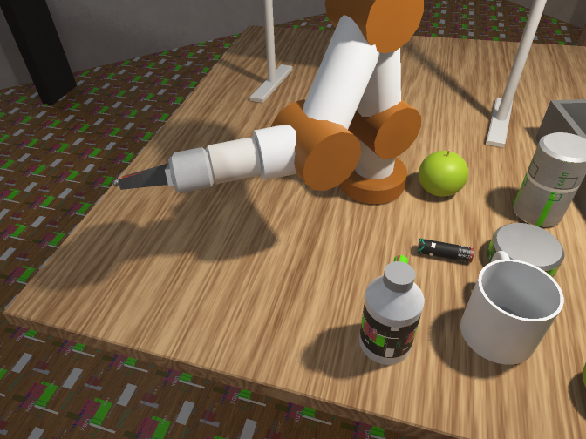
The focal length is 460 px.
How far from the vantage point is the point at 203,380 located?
4.262 ft

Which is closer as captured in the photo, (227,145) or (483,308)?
(483,308)

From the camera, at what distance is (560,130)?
0.769 meters

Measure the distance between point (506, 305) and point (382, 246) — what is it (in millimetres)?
171

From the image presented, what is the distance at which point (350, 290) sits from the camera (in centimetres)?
60.9

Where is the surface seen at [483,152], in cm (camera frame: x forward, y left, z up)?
(82.1, -32.9, 11.6)

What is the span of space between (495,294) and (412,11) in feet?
1.140

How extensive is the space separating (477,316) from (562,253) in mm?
176

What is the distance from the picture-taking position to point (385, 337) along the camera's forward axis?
49.6cm

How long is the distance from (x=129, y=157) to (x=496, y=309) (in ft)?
6.287

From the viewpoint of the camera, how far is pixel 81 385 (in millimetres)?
1289

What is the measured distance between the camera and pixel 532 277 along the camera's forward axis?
1.745ft

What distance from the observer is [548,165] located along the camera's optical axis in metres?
0.623

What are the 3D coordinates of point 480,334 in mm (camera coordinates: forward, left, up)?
(522, -206, -127)

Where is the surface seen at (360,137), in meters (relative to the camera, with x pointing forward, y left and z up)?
(0.672, -0.097, 0.119)

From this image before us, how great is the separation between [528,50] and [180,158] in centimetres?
61.8

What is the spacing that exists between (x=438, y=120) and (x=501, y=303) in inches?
17.07

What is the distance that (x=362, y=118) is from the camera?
25.73 inches

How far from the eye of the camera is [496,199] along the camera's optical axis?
73.2 cm
